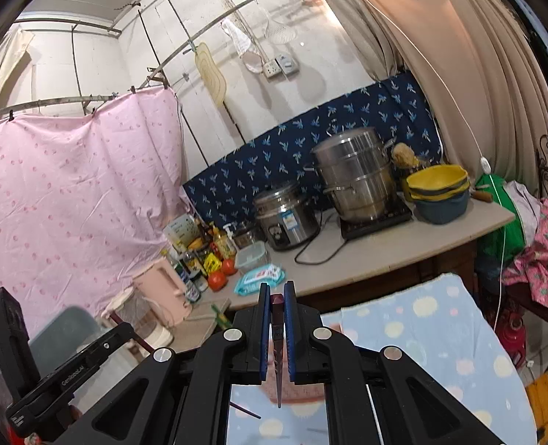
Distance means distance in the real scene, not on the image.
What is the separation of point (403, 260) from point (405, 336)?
0.259 meters

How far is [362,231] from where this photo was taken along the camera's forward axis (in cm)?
79.5

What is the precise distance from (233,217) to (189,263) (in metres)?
0.419

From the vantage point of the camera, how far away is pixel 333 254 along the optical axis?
0.790 metres

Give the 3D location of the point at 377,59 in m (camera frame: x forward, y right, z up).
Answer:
(0.843, 0.513, 0.835)

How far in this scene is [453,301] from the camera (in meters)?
0.377

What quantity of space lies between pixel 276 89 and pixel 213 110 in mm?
398

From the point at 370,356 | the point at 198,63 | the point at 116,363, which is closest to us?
the point at 370,356

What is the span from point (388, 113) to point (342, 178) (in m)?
0.514

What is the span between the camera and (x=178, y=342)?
64.0cm

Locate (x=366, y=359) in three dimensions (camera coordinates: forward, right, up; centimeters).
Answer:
(6.4, 3.2, -4.8)

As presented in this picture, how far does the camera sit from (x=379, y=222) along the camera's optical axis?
76.3 cm

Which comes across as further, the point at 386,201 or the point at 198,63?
the point at 198,63

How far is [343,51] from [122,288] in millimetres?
1595

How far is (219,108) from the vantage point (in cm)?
121.9

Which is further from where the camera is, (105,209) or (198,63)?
(198,63)

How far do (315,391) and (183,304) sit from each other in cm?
64.1

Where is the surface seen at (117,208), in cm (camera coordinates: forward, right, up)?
(87.8, -73.1, 7.7)

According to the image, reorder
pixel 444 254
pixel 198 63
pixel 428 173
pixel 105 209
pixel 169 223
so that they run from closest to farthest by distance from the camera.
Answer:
pixel 444 254 < pixel 428 173 < pixel 105 209 < pixel 198 63 < pixel 169 223

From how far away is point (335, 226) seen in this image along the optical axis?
101.7 centimetres

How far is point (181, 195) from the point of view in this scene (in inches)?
52.47

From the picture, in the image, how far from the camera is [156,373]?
0.166 ft

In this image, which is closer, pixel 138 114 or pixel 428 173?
pixel 428 173
